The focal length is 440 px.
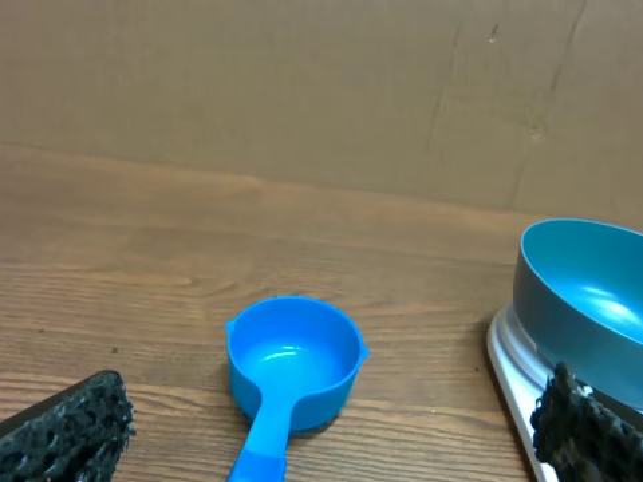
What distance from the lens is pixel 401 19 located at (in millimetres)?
520

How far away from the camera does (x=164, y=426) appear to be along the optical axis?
0.883 feet

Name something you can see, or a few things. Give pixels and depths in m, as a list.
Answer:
- scoop (291,360): 0.315 m

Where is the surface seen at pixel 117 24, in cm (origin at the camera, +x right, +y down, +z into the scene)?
(-24.5, -26.0, 53.3)

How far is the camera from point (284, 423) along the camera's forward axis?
22.7 cm

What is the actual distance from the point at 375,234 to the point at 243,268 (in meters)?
0.169

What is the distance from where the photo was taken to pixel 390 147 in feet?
1.969

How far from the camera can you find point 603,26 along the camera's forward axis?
515 mm

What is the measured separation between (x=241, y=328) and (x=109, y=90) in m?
0.436

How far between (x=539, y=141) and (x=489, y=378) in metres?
0.394

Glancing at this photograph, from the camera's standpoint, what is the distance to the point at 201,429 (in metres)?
0.270

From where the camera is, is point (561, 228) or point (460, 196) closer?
point (561, 228)

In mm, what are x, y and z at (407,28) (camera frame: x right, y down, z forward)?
(106, -259, 524)

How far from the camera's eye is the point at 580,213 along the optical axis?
0.642m

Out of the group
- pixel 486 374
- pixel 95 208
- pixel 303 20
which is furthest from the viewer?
pixel 303 20

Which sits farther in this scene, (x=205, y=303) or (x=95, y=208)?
(x=95, y=208)

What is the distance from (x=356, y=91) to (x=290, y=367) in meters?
0.387

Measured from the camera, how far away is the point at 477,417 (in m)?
0.301
